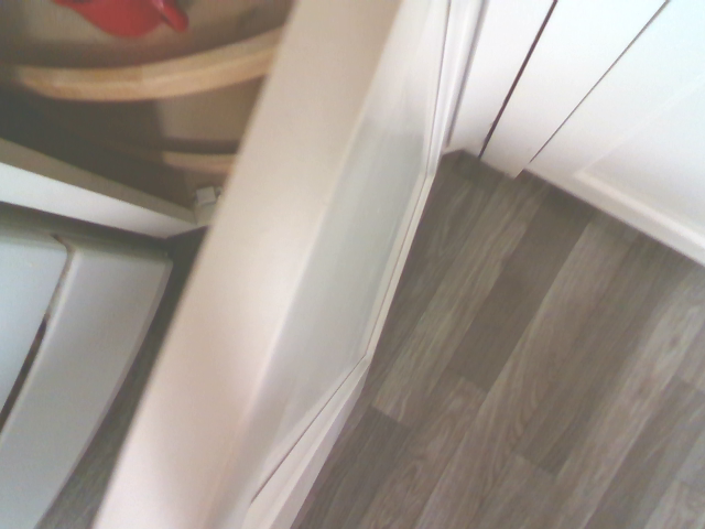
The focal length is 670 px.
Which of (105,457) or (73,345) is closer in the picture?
(73,345)

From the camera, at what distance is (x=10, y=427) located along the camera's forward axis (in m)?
0.654

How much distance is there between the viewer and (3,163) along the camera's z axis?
1.492 ft

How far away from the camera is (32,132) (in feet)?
2.525

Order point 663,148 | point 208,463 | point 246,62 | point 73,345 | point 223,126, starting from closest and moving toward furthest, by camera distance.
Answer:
point 208,463 → point 246,62 → point 663,148 → point 73,345 → point 223,126

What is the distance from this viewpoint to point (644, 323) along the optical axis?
2.923 ft

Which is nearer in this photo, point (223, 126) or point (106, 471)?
point (223, 126)

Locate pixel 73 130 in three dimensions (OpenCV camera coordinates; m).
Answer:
(-0.327, -0.150, 0.785)

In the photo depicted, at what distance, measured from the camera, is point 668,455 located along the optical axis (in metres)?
0.878

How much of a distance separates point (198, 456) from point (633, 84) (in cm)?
47.6

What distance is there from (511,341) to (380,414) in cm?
20.4

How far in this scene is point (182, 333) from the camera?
128mm

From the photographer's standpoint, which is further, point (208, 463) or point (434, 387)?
point (434, 387)

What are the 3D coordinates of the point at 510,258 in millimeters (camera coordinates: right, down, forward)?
(212, -1, 905)

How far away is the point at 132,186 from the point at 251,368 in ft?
2.479

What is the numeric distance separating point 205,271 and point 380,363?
803 millimetres

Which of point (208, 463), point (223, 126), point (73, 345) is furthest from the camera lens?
point (223, 126)

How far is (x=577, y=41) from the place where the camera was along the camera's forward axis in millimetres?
482

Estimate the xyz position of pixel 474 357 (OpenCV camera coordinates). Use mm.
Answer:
(163, 134, 906)

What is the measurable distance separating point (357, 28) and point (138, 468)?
9.4 cm

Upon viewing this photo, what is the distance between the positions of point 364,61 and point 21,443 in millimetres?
693

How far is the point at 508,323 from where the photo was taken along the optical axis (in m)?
0.903

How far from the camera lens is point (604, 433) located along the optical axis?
887mm
